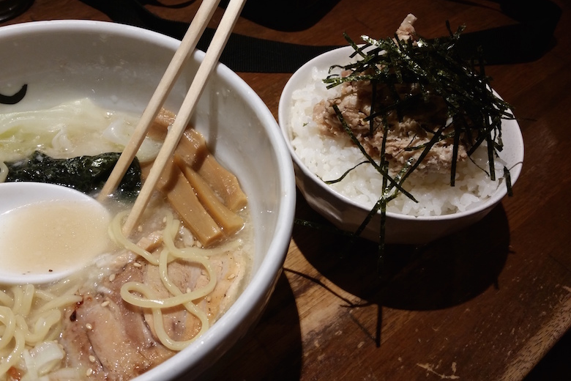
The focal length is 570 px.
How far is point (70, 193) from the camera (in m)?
0.235
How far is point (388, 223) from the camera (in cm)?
24.3
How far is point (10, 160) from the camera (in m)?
0.250
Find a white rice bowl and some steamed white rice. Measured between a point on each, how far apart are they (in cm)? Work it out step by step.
White rice bowl: at (368, 183), depth ≈ 27.1 cm
Steamed white rice: at (368, 179), depth ≈ 27.2 cm
Offset across the image ≈ 0.2 cm
Depth offset = 27.2 - 27.1 = 0.1 cm
Distance = √(offset across the image² + depth offset²) = √(0.2² + 0.1²) = 0.2 cm
